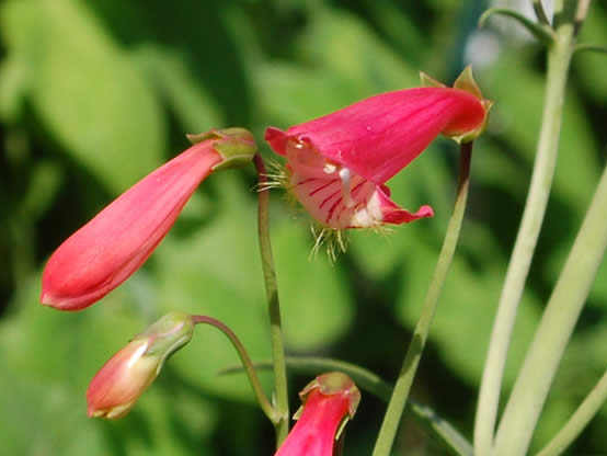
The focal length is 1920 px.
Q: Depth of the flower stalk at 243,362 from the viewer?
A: 17.1 cm
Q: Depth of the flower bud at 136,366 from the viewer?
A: 17.1 cm
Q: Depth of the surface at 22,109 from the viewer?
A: 30.8 cm
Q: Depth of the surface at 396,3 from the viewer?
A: 36.6 cm
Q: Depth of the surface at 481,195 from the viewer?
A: 38.2 cm
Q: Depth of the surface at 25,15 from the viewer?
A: 29.1 cm
